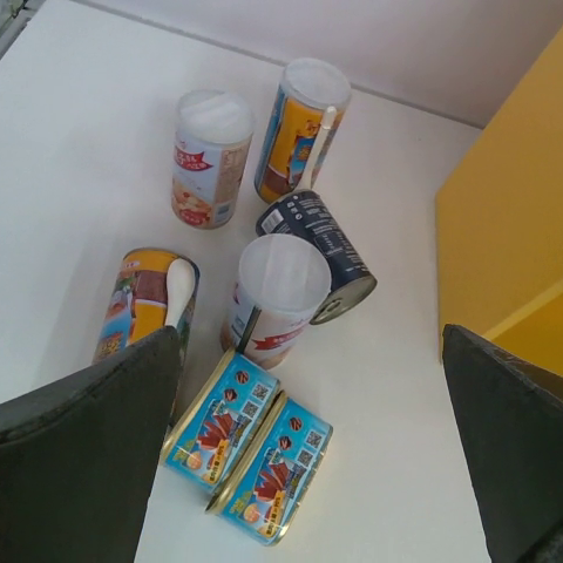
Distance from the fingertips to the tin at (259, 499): 205 mm.
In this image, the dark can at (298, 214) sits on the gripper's left.
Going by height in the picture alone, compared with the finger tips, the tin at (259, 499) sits lower.
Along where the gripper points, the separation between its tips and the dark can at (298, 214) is 233 mm.
